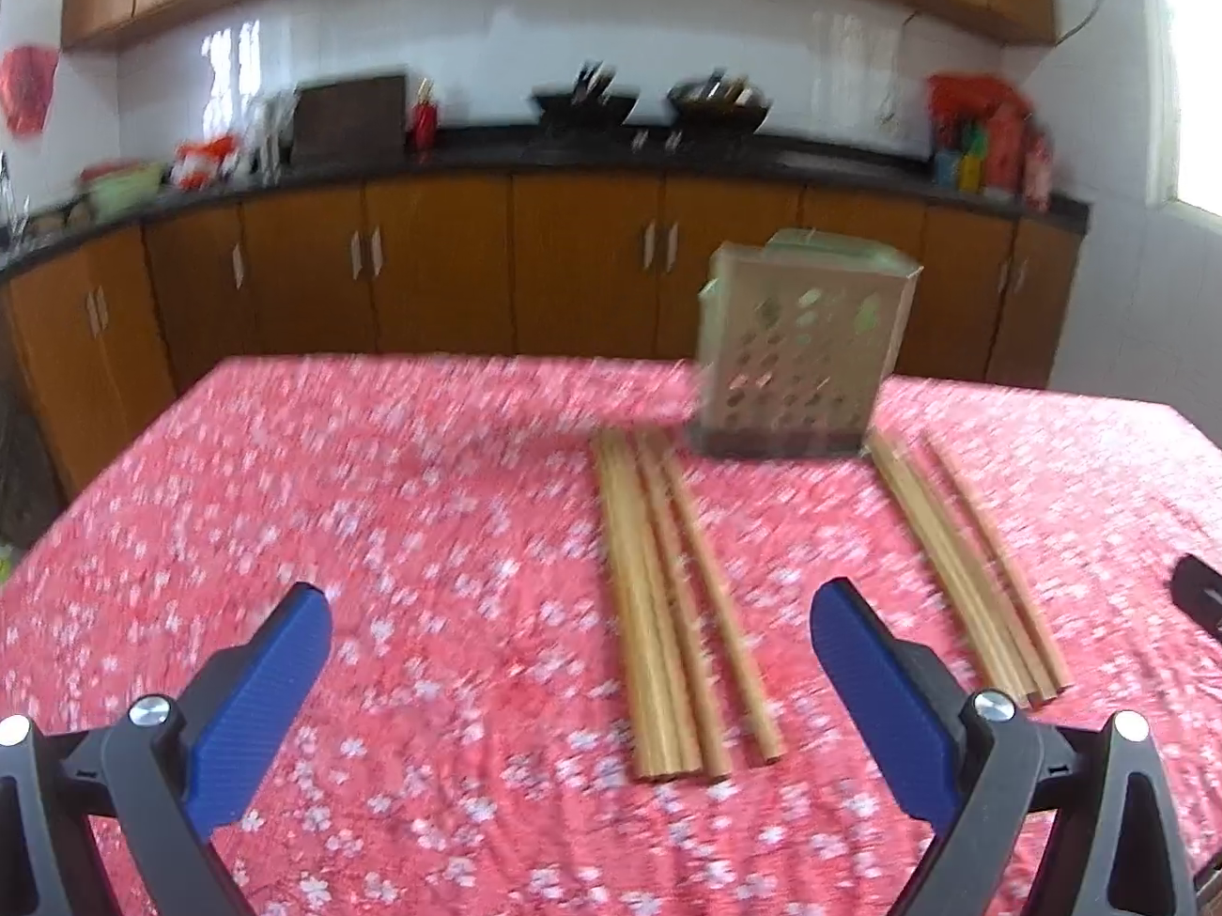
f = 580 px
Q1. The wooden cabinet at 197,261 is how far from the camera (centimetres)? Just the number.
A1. 136.8

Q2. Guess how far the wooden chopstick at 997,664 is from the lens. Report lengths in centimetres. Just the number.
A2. 20.0

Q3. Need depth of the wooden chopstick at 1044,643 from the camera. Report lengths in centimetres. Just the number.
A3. 20.5

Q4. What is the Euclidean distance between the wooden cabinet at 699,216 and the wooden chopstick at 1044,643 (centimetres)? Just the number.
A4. 133.5

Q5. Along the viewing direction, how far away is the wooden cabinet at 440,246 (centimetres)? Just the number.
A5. 139.3

